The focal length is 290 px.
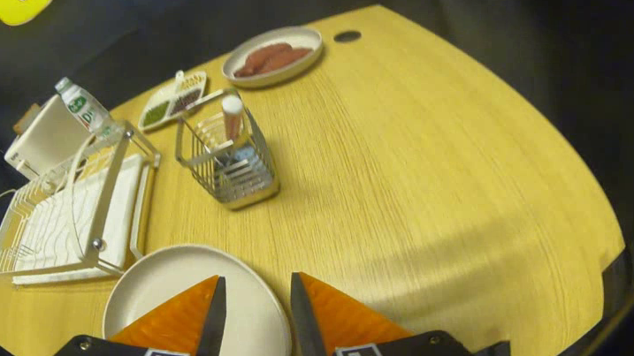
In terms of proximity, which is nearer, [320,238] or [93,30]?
[320,238]

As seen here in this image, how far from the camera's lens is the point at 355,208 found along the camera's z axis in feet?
0.882

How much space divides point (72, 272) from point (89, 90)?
667mm

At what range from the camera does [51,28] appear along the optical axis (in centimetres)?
42.5

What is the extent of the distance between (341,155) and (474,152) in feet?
0.482

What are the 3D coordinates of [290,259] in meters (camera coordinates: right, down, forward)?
(-0.021, 0.083, 0.247)

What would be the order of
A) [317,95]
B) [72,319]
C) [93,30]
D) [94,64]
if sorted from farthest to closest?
[94,64] → [93,30] → [317,95] → [72,319]

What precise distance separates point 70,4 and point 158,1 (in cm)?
26.5

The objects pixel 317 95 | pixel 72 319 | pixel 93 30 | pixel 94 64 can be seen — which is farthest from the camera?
pixel 94 64

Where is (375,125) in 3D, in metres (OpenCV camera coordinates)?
(0.071, -0.070, 0.338)

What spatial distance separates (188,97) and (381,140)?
0.383m

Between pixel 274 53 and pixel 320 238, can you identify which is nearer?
pixel 320 238

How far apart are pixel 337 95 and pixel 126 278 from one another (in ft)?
1.244

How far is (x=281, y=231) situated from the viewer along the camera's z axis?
0.271 m

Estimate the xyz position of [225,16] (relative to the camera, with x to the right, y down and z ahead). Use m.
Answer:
(-0.218, -0.485, 0.615)

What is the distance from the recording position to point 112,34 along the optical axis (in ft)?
1.745

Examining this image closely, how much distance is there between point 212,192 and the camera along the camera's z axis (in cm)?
28.2

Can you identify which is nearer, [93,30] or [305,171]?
[305,171]

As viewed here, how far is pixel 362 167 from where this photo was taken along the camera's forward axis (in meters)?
0.299

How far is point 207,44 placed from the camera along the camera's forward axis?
2.171 ft

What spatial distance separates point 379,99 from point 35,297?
630 mm

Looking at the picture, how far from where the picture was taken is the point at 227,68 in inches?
20.04

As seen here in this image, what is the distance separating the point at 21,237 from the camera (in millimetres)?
354
